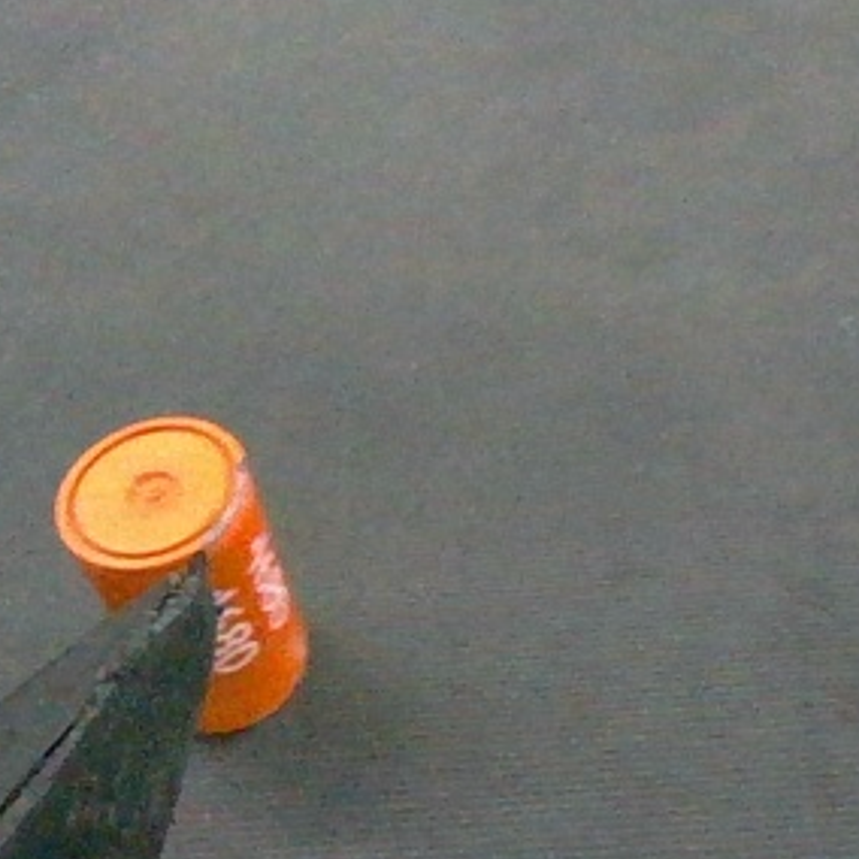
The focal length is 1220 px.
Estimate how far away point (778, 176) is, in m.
0.515
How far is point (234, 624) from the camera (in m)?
0.297
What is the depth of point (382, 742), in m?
0.323
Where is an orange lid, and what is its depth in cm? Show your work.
Position in the image: (149, 494)
Edge pixels: (58, 493), (231, 493)
Size in pixels = 231 - 58 = 173 px
Real size ≈ 4.1 cm
Distance = focal length × real size / size in pixels = 1220 × 4.1 / 173 = 28.9 cm
